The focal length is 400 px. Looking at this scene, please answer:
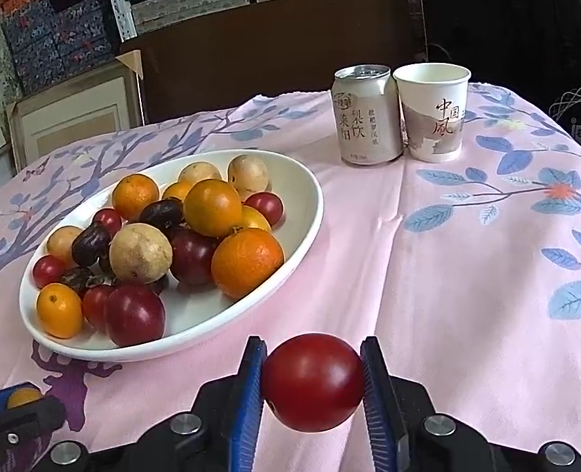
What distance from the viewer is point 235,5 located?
1083 millimetres

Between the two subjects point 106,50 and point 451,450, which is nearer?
point 451,450

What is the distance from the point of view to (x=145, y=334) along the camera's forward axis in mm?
221

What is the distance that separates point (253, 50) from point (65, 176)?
74.1cm

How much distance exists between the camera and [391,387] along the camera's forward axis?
0.294 ft

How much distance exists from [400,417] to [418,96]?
1.024 ft

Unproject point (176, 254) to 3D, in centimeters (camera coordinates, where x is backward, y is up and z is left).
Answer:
(-26.1, -1.2, 7.6)

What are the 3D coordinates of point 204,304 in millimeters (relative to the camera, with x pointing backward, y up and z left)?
(-263, -45, 58)

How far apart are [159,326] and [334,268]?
123 millimetres

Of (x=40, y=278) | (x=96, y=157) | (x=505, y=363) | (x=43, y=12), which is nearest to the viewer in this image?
(x=505, y=363)

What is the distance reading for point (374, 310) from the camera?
237mm

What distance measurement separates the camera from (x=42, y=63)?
4.209 feet

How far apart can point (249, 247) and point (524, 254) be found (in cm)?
17.5

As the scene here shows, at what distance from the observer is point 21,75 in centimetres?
131.7

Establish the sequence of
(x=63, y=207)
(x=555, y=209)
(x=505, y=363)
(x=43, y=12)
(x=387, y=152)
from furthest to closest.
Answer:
(x=43, y=12) → (x=63, y=207) → (x=387, y=152) → (x=555, y=209) → (x=505, y=363)

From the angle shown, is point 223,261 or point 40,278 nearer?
point 223,261

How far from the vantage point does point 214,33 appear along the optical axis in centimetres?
108.7

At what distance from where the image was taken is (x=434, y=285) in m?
0.238

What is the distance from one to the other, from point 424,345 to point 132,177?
30.1 centimetres

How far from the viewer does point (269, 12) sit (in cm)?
103.3

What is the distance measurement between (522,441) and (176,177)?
37.6 centimetres

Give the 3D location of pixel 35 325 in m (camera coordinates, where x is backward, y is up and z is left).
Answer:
(-0.239, -0.061, 0.180)
